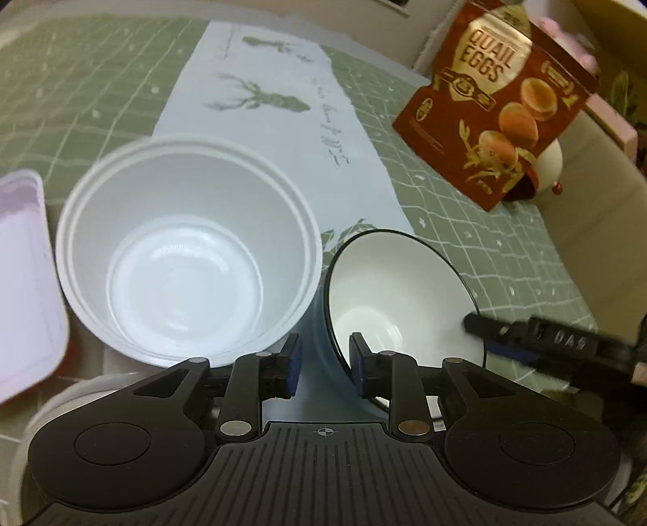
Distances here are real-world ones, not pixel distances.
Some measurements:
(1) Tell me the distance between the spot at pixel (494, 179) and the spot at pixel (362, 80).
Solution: 38.2 centimeters.
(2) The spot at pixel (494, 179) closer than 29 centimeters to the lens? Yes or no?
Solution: No.
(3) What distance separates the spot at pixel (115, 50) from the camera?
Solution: 33.1 centimeters.
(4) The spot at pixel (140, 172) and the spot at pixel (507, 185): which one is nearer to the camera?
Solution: The spot at pixel (140, 172).
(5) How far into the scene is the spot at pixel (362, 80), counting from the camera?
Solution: 61.1 centimeters.
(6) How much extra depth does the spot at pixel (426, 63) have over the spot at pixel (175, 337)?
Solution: 145.2 centimeters.
